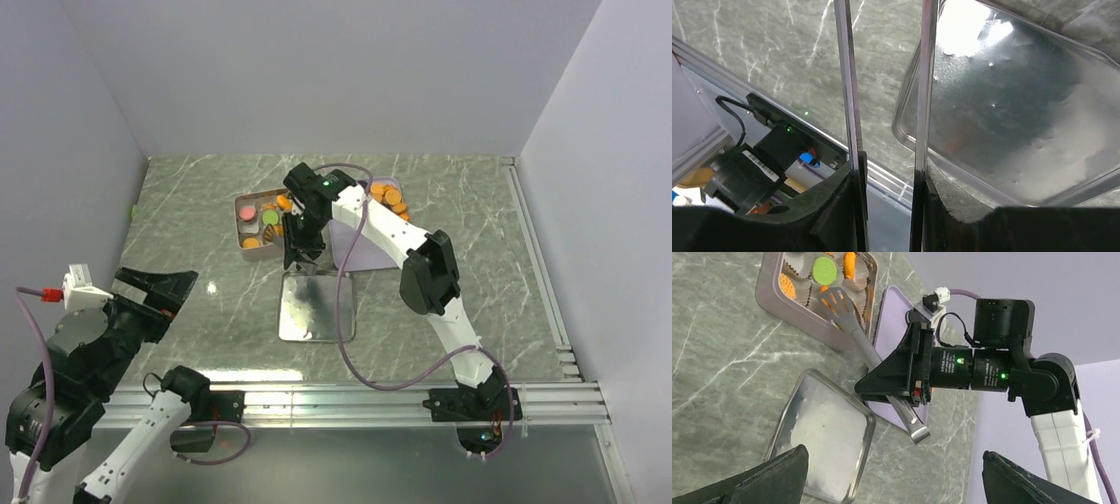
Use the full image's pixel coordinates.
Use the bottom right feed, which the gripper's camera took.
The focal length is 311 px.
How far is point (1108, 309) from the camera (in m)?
0.788
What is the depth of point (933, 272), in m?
0.802
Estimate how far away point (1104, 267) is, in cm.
69.0
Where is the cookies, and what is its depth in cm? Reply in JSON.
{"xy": [823, 267], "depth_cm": 51.0}
